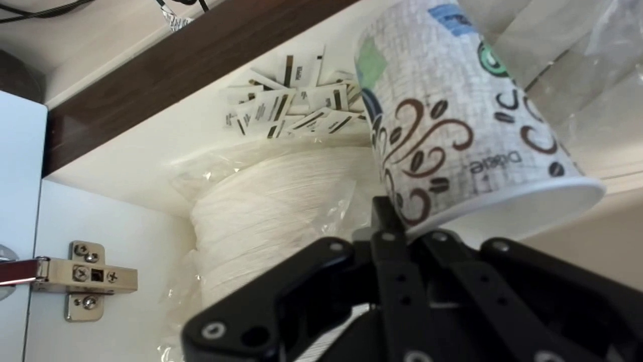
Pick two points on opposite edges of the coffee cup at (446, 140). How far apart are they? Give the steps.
Actual size ≈ 6.4 cm
Edges: (385, 189), (517, 85)
Size in pixels = √((517 - 385)² + (189 - 85)²) = 168 px
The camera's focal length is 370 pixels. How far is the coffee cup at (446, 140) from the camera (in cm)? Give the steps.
Distance from the camera = focal length × actual size / size in pixels = 370 × 6.4 / 168 = 14.1 cm
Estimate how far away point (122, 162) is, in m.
0.261
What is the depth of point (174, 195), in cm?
31.8
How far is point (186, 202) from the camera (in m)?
0.333
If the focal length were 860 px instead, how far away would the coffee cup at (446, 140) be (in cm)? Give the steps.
Distance from the camera = focal length × actual size / size in pixels = 860 × 6.4 / 168 = 32.8 cm
